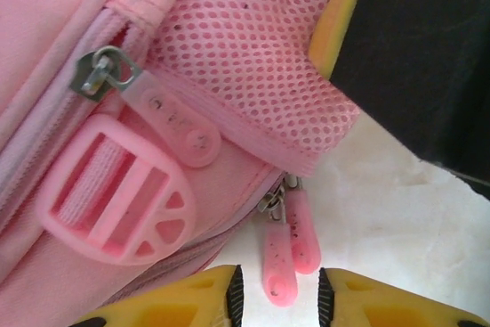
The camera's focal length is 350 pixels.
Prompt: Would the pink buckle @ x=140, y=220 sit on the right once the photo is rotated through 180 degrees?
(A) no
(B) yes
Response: B

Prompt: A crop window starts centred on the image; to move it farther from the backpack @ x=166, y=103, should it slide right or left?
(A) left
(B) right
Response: B

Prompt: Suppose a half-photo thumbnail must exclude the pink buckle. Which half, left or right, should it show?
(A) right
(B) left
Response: A

